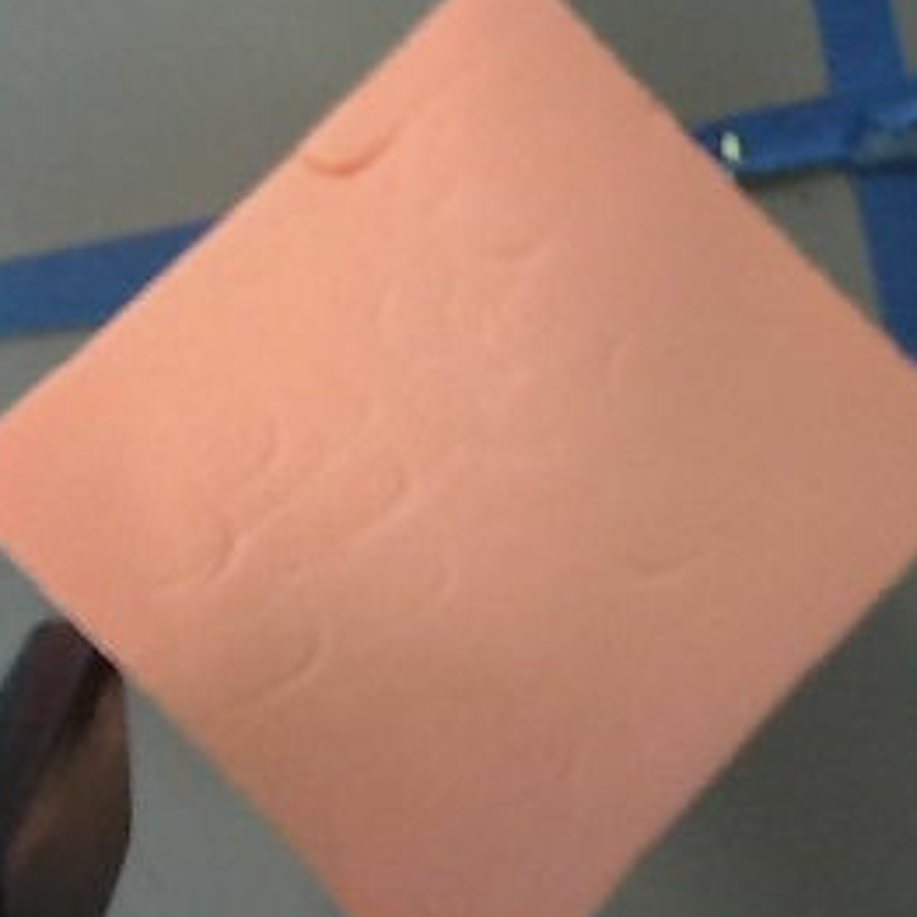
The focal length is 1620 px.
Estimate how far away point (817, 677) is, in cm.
19.3
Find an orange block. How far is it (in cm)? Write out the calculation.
Position in the image: (484, 470)
Endpoints: (208, 752), (769, 224)
Apparent span = √((769 - 208)² + (752 - 224)²) = 770 px
Actual span ≈ 6.4 cm
Distance from the camera = focal length · actual span / apparent span = 1620 · 6.4 / 770 = 13.5 cm
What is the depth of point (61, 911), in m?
0.120
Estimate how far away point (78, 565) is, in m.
0.131
